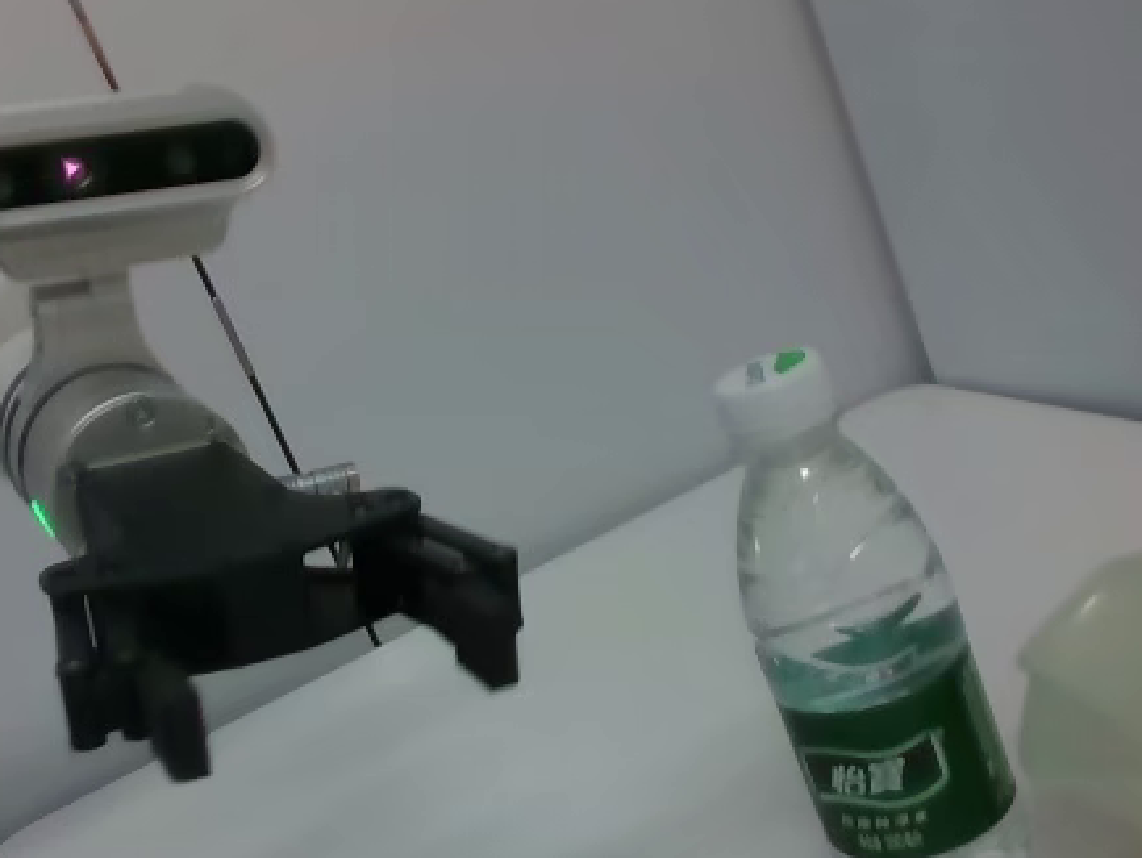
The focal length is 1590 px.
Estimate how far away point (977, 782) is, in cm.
46.4
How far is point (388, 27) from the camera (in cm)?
81.2
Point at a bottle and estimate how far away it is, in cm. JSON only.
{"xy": [851, 606], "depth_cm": 44.7}
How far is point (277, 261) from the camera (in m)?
0.828
